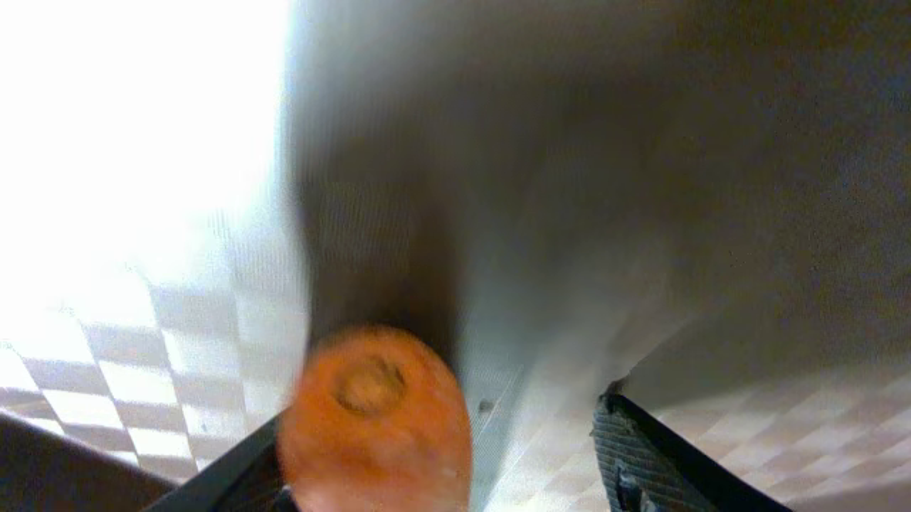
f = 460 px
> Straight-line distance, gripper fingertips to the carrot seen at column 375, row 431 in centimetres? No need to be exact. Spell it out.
three centimetres
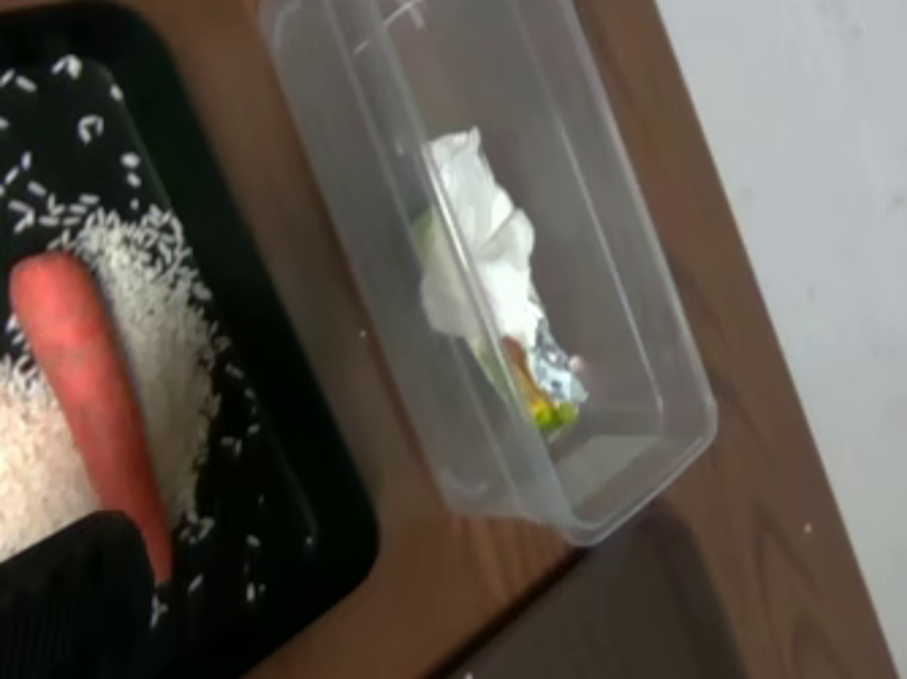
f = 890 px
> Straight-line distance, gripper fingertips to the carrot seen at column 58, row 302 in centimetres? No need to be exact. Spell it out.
thirty-one centimetres
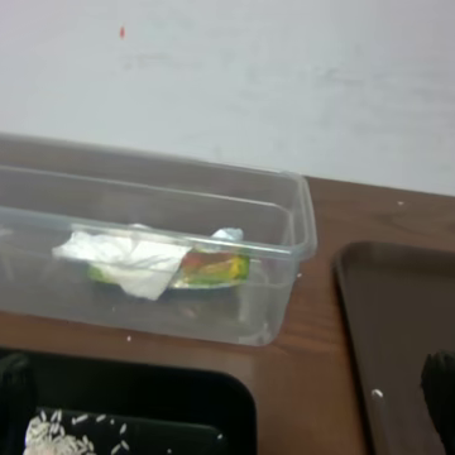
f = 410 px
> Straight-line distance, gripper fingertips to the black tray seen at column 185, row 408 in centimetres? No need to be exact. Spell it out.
eighteen centimetres
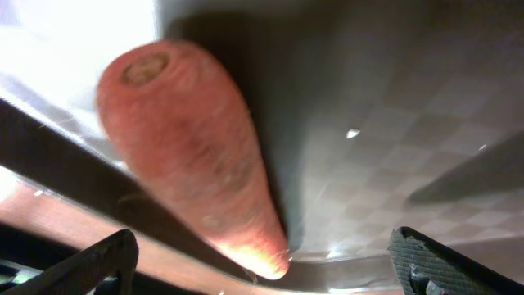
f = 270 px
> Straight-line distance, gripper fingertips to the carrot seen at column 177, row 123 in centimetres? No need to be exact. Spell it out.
six centimetres
